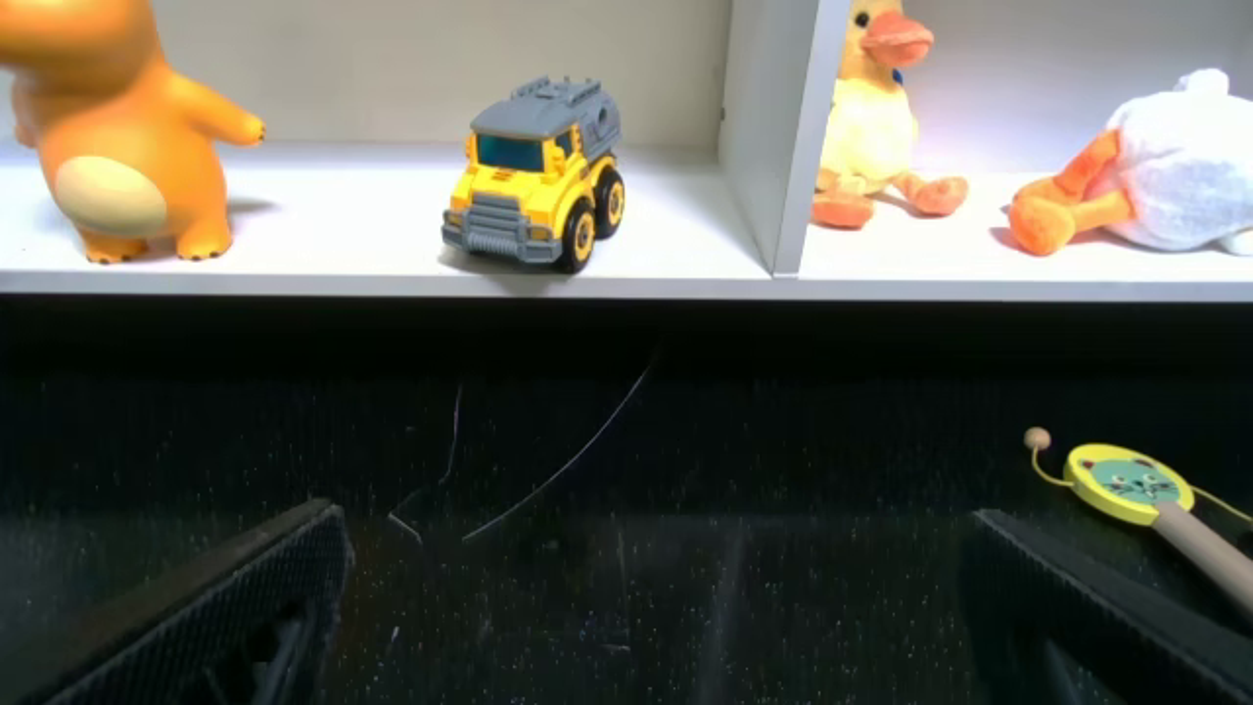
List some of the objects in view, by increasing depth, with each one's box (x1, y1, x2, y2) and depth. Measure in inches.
orange dinosaur toy: [0, 0, 264, 264], 10.1 in
yellow toy truck: [442, 78, 626, 274], 10.5 in
white plush toy: [1010, 69, 1253, 255], 11.7 in
white shelf: [793, 174, 1253, 302], 12.4 in
white shelf: [0, 145, 773, 300], 13.3 in
yellow duck plush toy: [812, 0, 969, 229], 13.4 in

